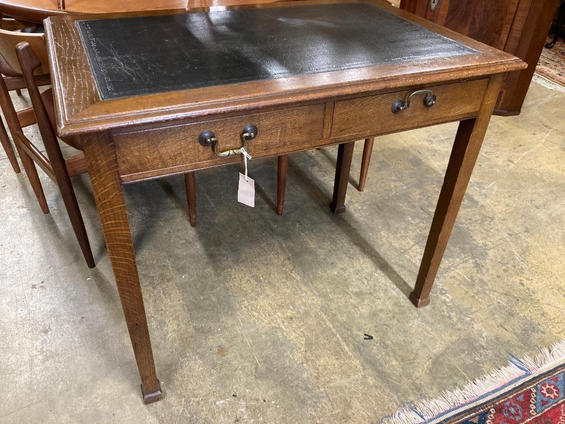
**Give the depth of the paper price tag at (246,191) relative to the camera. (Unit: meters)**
1.215 m

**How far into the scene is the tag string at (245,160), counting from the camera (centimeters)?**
114.6 cm

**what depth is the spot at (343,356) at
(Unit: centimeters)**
147.6 cm

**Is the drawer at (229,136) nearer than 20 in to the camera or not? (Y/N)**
N

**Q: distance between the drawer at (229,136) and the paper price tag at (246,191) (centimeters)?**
13.3 cm

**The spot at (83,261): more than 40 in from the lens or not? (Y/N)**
Y

